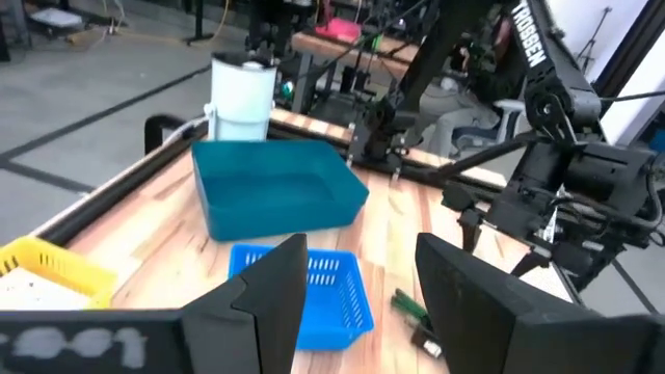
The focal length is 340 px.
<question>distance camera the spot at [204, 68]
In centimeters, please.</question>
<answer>354.1</answer>
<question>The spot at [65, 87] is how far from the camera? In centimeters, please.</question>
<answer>248.0</answer>
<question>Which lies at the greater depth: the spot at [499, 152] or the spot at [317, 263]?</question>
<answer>spot at [499, 152]</answer>
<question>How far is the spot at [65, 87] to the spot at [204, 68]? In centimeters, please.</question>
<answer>133.9</answer>
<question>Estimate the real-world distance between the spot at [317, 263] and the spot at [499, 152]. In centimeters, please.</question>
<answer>48.5</answer>
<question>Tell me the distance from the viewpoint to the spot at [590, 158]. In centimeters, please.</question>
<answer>38.4</answer>
